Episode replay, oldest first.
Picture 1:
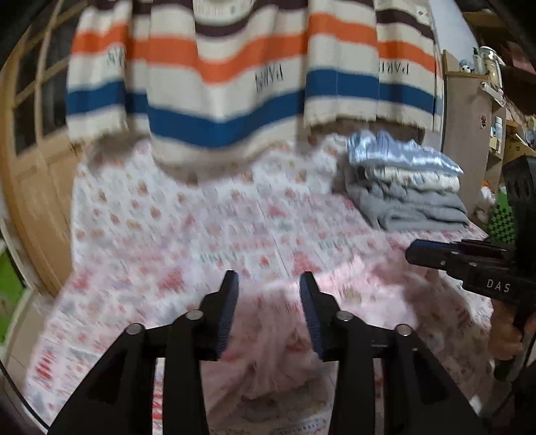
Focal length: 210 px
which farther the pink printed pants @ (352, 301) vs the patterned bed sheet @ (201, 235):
patterned bed sheet
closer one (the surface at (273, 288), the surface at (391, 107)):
surface at (273, 288)
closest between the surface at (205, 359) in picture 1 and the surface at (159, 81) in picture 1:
surface at (205, 359) in picture 1
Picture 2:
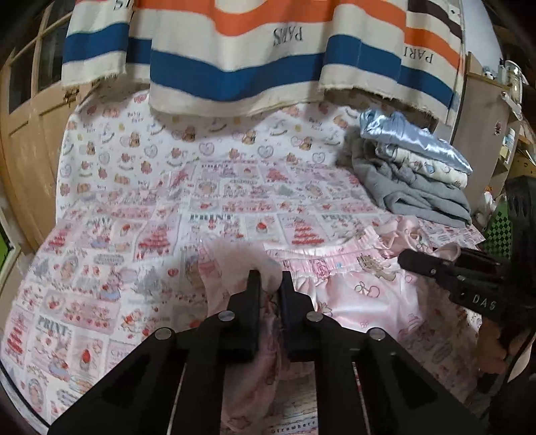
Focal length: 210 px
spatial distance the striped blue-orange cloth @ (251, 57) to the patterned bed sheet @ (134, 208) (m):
0.29
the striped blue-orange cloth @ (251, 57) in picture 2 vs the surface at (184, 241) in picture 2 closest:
surface at (184, 241) in picture 2
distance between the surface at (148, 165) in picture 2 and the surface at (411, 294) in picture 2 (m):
0.51
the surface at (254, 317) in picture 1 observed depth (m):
0.18
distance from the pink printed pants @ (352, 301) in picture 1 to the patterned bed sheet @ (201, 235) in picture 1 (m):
0.25
